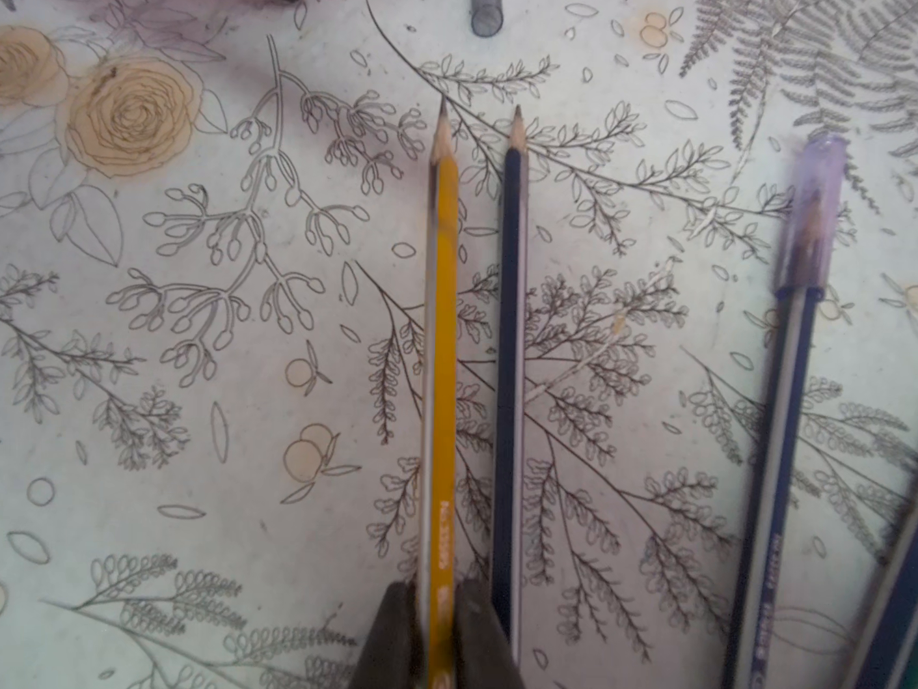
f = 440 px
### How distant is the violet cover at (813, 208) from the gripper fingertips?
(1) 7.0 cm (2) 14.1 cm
2

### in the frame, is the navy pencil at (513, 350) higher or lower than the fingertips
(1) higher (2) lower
1

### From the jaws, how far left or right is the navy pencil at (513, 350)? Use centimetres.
2.0 cm to the right

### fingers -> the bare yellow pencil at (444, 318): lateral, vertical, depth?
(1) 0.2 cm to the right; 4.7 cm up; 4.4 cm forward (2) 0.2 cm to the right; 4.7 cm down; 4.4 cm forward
1

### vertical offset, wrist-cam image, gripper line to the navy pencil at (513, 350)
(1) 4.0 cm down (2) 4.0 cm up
2

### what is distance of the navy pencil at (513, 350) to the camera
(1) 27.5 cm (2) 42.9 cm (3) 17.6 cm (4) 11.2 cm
4

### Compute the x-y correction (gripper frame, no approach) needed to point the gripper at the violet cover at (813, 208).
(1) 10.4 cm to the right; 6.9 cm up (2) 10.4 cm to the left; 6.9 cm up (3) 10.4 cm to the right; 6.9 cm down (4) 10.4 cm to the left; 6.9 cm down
1

